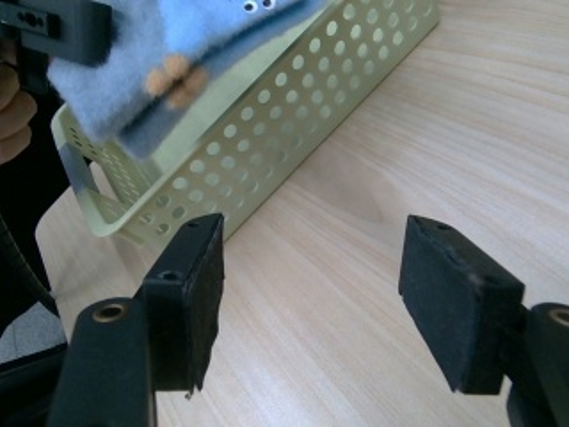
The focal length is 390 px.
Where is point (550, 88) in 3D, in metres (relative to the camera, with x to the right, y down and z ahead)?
(0.155, -0.073, 0.229)

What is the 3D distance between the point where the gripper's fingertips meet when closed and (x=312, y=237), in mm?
145

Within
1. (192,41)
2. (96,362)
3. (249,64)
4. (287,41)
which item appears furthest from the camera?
(249,64)

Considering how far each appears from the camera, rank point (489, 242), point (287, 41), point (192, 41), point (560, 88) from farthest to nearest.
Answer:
point (287, 41) > point (560, 88) > point (489, 242) > point (192, 41)

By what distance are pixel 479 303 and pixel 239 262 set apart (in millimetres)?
217

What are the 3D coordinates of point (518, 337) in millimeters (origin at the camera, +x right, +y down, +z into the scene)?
(41, 22, 68)

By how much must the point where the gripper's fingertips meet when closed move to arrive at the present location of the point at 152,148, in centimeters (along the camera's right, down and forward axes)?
(-6.3, -3.5, 5.3)

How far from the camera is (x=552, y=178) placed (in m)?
0.204

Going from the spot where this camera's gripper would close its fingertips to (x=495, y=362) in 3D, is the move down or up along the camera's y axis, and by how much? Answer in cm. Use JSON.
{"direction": "down", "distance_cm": 2.1}

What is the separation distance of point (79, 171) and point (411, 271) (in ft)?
0.850

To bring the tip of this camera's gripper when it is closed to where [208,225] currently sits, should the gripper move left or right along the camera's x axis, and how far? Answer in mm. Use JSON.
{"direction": "left", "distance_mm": 25}

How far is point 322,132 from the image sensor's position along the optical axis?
11.19 inches

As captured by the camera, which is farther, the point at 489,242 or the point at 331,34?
the point at 331,34

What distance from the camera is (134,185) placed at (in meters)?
0.343

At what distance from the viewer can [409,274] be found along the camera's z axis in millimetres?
102

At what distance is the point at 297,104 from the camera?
0.839ft

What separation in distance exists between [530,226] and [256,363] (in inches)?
6.60

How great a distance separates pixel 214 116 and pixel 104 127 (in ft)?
0.762

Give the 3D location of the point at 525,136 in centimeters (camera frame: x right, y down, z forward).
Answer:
(13.7, -4.4, 22.2)

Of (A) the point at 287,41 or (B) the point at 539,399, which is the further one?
(A) the point at 287,41

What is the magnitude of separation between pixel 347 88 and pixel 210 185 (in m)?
0.119

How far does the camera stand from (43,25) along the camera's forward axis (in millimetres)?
148

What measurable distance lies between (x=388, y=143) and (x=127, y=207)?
7.93 inches

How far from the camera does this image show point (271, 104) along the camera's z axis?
24.4 cm

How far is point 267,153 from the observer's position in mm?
264

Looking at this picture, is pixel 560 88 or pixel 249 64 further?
pixel 249 64

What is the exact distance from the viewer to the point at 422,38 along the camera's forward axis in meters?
0.291
